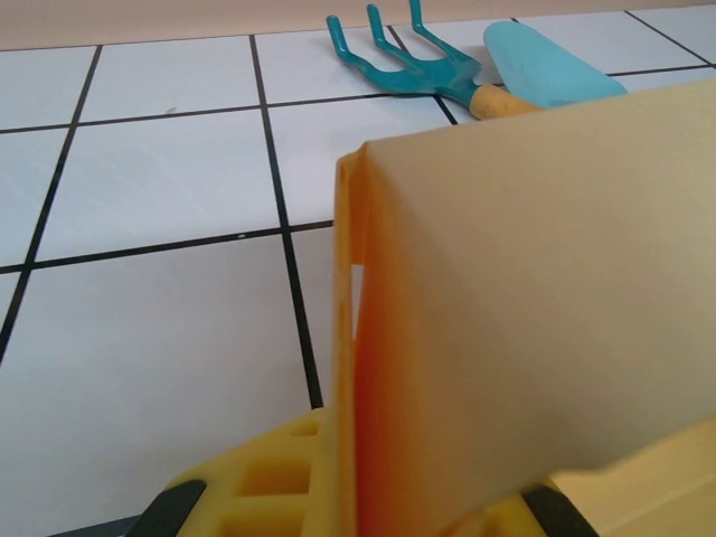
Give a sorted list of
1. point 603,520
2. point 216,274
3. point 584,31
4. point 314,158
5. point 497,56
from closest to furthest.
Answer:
point 603,520, point 216,274, point 314,158, point 497,56, point 584,31

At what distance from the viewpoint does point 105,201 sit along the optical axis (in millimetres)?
193

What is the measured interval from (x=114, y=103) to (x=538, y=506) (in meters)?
0.277

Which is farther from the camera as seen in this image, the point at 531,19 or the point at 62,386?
the point at 531,19

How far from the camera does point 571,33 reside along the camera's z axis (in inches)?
12.80

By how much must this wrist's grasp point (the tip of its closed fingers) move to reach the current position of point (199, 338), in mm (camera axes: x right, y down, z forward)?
(-54, -11, 56)

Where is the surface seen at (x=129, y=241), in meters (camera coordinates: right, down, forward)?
(-0.092, -0.012, 0.179)

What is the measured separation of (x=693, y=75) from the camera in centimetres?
28.6

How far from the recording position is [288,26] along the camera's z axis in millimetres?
319

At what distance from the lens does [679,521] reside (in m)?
0.118

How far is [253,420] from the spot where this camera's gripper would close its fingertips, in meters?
0.051

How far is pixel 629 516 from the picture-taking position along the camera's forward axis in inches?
4.67

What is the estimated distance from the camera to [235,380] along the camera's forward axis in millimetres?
141

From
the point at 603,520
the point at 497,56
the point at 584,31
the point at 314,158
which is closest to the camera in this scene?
the point at 603,520

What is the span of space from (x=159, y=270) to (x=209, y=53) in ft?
0.615

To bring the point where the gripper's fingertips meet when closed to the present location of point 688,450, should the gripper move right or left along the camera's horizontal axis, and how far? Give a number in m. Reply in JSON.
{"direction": "right", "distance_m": 0.098}

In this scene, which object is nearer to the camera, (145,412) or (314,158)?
(145,412)

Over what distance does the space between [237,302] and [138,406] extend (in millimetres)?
46

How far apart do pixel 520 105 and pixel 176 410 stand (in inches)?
8.02

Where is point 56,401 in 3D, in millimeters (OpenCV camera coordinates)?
(-92, 40, 134)

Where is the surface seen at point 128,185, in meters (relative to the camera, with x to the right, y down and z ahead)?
(-0.104, -0.039, 0.201)

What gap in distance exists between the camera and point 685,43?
0.318m

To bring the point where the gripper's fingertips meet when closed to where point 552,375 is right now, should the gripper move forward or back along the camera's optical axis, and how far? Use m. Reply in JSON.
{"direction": "back", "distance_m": 0.022}

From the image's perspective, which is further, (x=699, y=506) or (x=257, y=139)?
(x=257, y=139)

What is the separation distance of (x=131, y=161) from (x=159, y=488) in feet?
0.509

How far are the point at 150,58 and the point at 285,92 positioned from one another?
99 mm

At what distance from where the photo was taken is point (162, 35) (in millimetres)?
306
